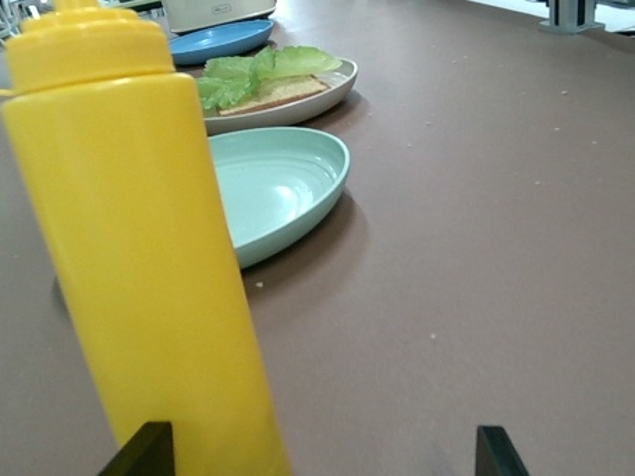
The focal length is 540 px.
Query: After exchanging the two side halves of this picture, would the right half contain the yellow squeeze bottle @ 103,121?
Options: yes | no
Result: yes
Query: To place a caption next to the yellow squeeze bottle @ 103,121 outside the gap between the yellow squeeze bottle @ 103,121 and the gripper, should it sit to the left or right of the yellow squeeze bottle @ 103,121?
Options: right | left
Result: left
